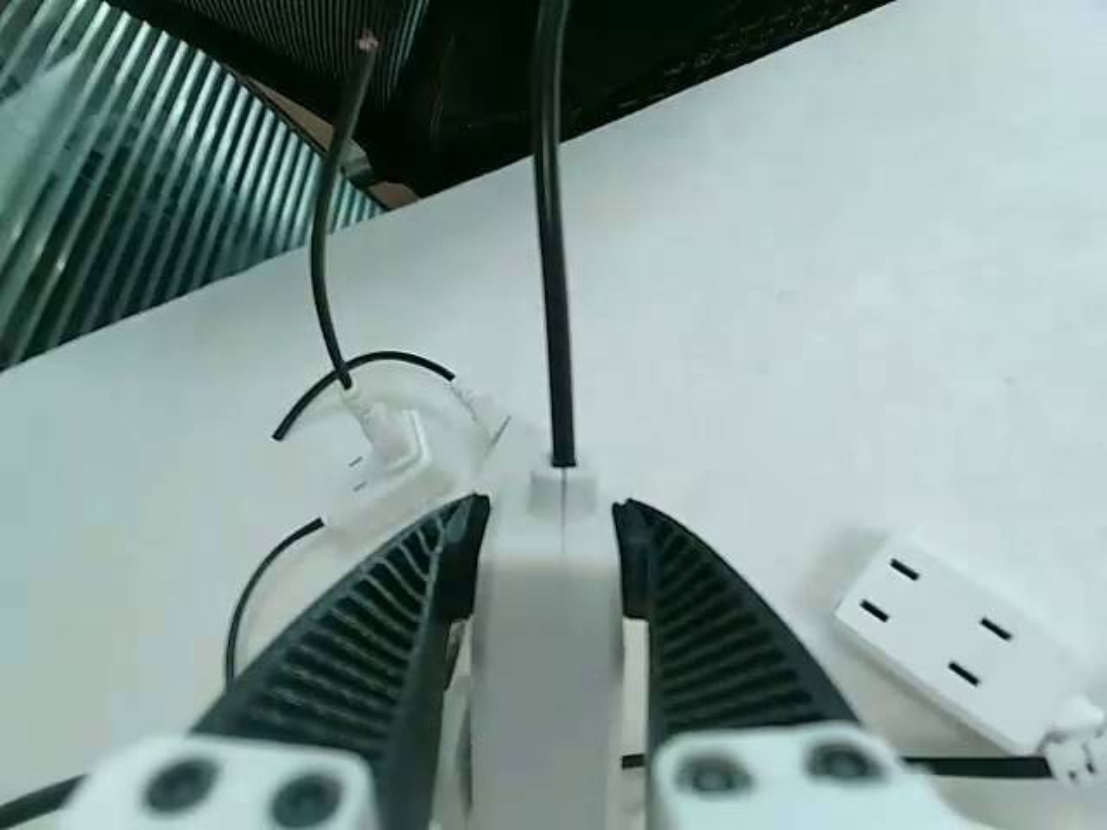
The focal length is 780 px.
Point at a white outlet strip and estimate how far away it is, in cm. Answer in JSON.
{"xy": [962, 637], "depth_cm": 17.9}
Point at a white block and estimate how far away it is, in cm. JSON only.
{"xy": [542, 640], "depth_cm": 11.5}
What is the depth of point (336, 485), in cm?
29.8
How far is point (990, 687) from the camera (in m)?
0.173
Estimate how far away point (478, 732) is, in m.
0.115
